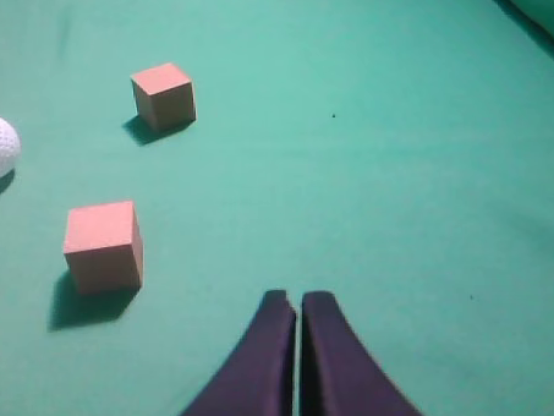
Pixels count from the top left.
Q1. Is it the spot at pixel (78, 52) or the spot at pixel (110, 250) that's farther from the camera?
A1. spot at pixel (78, 52)

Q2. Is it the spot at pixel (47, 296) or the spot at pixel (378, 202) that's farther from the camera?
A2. spot at pixel (378, 202)

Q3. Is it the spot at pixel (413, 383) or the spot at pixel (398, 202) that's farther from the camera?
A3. spot at pixel (398, 202)

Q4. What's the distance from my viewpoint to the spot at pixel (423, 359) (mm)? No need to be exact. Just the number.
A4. 265

